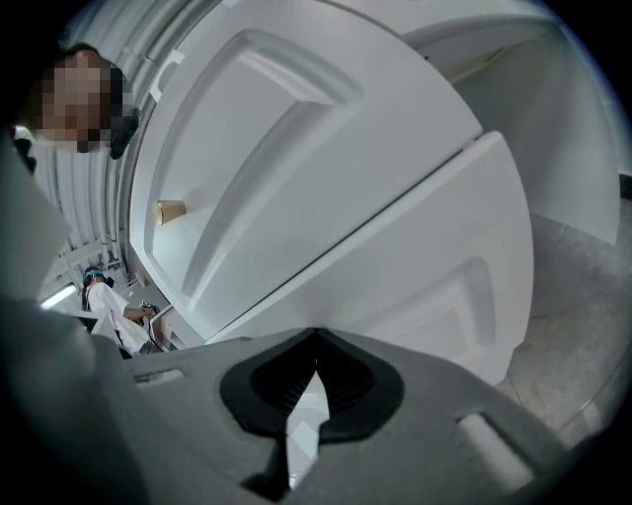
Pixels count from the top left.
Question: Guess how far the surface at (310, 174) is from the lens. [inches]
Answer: Maybe 3 in.

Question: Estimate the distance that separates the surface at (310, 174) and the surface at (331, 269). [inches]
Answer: Straight line: 2 in.

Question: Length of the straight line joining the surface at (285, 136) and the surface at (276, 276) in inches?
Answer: Around 3 in.

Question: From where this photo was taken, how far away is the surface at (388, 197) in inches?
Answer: It's about 3 in away.

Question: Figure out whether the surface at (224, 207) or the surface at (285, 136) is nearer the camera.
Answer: The surface at (285, 136), it seems.

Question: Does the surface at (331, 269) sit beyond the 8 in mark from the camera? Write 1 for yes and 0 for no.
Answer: 0

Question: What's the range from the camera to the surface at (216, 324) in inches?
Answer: 6 in from the camera.

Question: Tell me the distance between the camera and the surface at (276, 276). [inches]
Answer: It's about 4 in away.

